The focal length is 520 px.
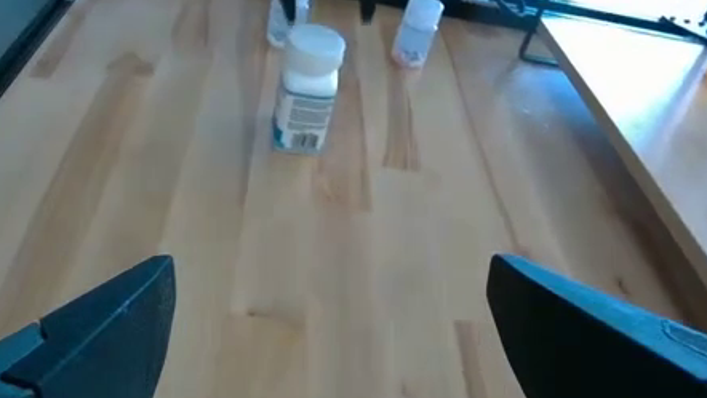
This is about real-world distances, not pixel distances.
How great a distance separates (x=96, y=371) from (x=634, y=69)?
55.0 cm

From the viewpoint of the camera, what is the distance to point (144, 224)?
0.306 meters

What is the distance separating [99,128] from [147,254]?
0.389ft

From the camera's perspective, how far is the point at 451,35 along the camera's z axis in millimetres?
579

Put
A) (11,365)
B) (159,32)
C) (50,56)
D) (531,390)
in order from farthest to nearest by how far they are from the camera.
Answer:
(159,32) → (50,56) → (531,390) → (11,365)

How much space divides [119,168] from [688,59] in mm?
550

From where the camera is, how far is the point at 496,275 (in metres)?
0.110

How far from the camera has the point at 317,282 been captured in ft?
1.012

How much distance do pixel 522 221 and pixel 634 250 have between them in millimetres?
83

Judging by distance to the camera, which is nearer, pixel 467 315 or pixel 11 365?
pixel 11 365

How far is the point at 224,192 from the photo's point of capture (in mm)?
341

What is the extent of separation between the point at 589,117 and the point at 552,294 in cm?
47.9

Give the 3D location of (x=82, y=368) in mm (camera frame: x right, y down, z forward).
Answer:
(-36, 22, 65)

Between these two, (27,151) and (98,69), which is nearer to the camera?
(27,151)

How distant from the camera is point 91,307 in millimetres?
77

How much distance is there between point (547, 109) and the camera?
0.513 metres

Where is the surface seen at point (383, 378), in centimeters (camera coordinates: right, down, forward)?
(1.5, 9.3, 27.3)

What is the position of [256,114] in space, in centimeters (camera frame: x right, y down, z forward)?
(-7.7, -6.7, 40.7)

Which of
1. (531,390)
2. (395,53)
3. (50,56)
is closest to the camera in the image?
(531,390)

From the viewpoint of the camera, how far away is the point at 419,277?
1.086ft

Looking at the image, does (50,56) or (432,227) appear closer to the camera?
(432,227)

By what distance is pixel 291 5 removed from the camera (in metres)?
0.329

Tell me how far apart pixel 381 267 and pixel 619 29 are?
16.68 inches
